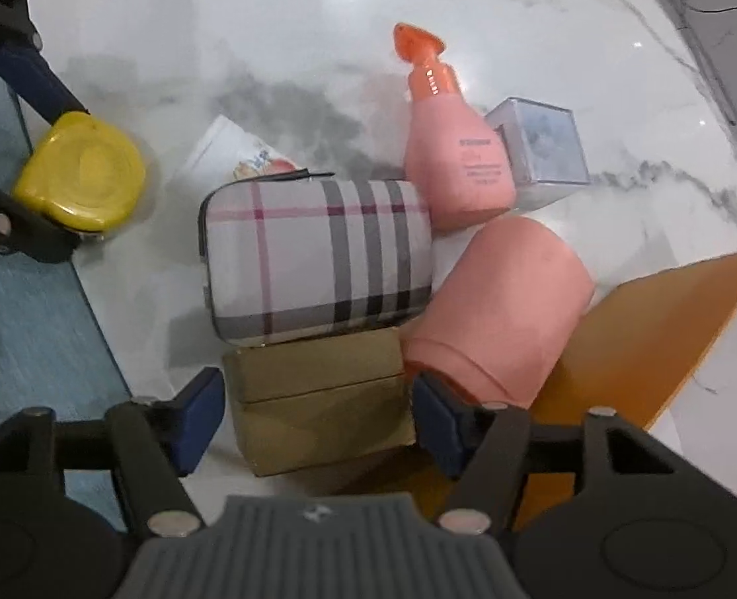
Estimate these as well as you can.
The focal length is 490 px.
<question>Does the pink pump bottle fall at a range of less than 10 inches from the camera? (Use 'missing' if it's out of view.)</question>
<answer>yes</answer>
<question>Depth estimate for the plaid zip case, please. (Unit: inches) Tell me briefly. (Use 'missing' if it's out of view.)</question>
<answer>7.4 inches, roughly.</answer>
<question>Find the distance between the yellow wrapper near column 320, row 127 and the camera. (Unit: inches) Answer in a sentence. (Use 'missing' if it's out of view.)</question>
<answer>missing</answer>
